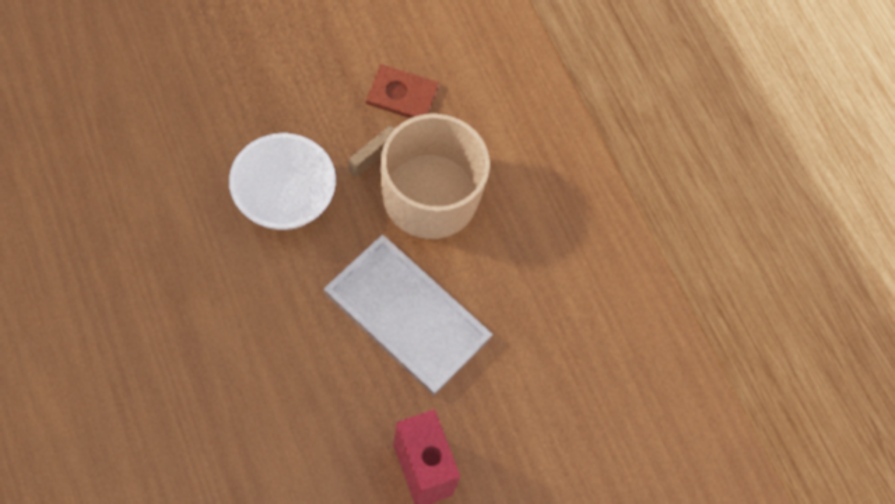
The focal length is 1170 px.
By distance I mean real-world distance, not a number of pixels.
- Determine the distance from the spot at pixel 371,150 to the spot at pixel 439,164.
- 7 centimetres
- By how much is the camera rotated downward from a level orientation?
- 67 degrees
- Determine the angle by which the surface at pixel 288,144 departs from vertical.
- 21 degrees
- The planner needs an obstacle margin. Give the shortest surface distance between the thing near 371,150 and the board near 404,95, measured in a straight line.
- 3 centimetres
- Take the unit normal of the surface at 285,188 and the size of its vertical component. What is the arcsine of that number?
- 90 degrees
